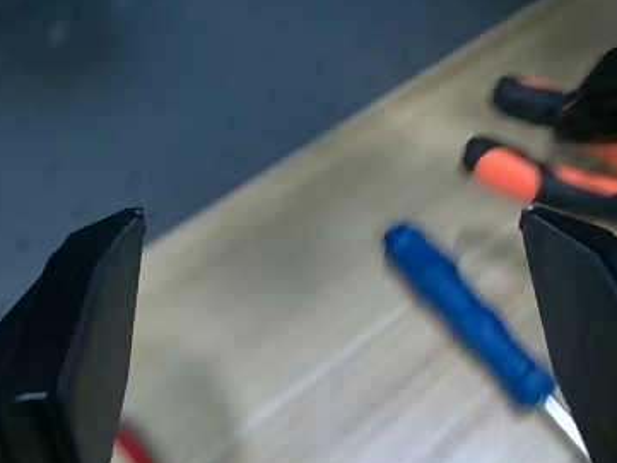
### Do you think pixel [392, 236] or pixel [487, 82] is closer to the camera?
Looks like pixel [392, 236].

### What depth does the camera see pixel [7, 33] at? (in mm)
That's 201 mm.

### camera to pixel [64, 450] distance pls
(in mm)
It's 85 mm away.

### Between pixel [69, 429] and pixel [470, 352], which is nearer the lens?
Pixel [69, 429] is in front.

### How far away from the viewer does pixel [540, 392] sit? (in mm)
Around 239 mm.

